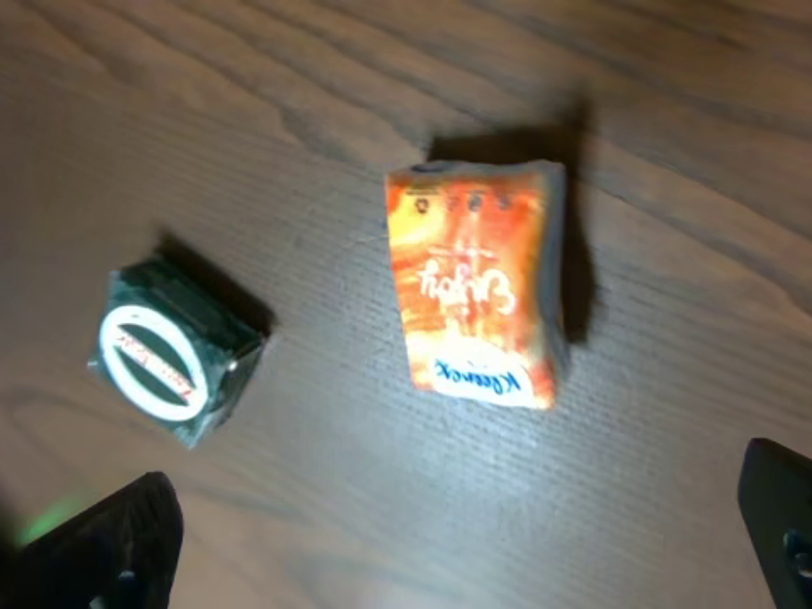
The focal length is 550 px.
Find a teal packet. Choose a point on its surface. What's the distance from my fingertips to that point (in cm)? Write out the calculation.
Where the fingertips would meet: at (440, 503), depth ~ 9.5 cm
Teal packet: at (178, 352), depth ~ 22.6 cm
Ahead = object depth - fingertip depth = 22.6 - 9.5 = 13.1 cm
Right of the fingertips ~ -10.9 cm
Down from the fingertips ~ -1.4 cm
Distance = sqrt(ahead**2 + right**2 + down**2) = sqrt(13.1**2 + (-10.9)**2 + (-1.4)**2) = 17.1 cm
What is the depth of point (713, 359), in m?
0.180
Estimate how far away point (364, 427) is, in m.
0.241
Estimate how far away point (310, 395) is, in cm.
24.5
